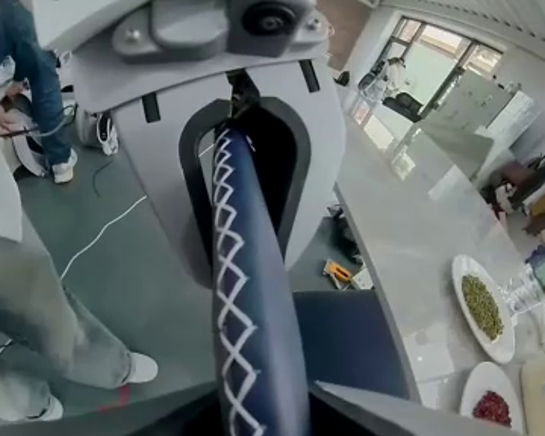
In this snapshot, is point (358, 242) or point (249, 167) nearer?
point (249, 167)

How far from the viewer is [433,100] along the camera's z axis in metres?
3.745

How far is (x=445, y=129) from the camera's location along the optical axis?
9.515ft

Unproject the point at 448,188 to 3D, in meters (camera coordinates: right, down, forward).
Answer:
(0.430, -0.090, 0.496)

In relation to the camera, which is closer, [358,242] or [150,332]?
[358,242]

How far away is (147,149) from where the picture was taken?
0.293 ft

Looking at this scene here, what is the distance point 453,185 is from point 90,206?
1487mm

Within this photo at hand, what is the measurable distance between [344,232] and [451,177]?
756 millimetres

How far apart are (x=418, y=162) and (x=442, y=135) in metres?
3.389

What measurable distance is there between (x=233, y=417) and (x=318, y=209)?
0.098 metres

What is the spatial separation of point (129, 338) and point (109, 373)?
0.604ft

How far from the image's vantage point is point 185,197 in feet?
0.324

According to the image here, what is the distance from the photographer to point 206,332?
0.792 meters

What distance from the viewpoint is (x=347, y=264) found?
1241 mm

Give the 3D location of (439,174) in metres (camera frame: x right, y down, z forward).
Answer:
(0.437, -0.131, 0.540)

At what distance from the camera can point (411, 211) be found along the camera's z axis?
12.39 inches

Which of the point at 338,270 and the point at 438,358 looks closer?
the point at 438,358

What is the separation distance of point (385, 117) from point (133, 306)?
1.155 meters

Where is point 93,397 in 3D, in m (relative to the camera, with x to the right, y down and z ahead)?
(-0.630, 0.581, 0.504)

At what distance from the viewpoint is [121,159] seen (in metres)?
1.289

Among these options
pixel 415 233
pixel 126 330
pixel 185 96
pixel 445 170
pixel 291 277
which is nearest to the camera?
pixel 185 96

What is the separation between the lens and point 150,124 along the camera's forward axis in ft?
0.287

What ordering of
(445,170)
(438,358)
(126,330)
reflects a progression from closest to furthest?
(438,358) < (445,170) < (126,330)
